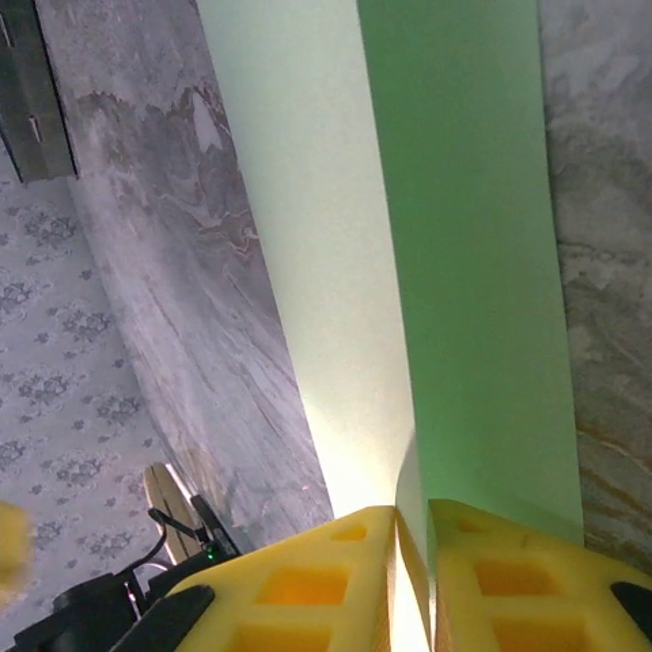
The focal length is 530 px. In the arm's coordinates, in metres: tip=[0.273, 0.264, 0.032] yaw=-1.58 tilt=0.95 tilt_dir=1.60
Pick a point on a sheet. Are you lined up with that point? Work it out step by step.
Sheet: pixel (473, 245)
Where the gripper would land, going straight down: (412, 527)
Offset right in the picture ≈ 0.005 m
Offset up in the picture ≈ 0.051 m
Picture right, in the arm's axes = (cos(yaw), sin(yaw)) = (cos(-1.58), sin(-1.58)) = (-0.009, -1.000)
Picture up, in the arm's axes = (-sin(yaw), cos(yaw)) = (1.000, -0.009)
Move = offset right · picture right + offset up · picture up = 0.005 · (-0.009, -1.000) + 0.051 · (1.000, -0.009) = (0.051, -0.005) m
Goal = tip + move = (0.273, 0.264) + (0.051, -0.005) = (0.324, 0.259) m
Distance to move = √(0.051² + (-0.005)²) = 0.051 m
Lined up (within 0.02 m)? 0.051 ≥ 0.02, so no
